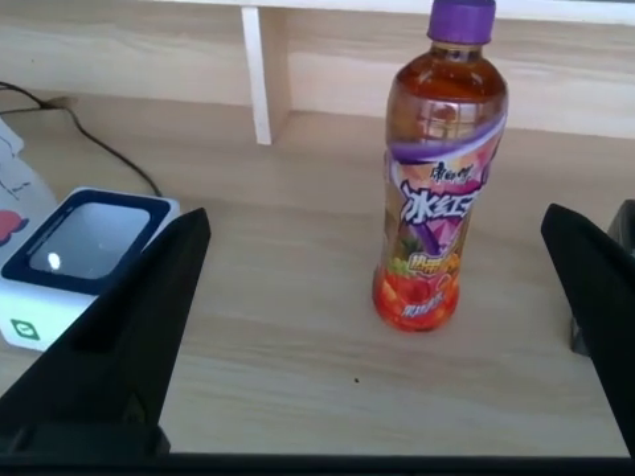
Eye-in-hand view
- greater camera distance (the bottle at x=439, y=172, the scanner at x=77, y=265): scanner
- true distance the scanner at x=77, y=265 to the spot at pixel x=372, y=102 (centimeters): 40.9
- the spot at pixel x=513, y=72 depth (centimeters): 50.3
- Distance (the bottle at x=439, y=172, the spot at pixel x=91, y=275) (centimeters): 22.8
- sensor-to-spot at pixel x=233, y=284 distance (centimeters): 36.1
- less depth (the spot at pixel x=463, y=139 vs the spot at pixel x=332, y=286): spot at pixel x=463, y=139
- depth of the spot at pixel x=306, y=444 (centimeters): 25.9
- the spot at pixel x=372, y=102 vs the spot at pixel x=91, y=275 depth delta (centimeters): 28.1
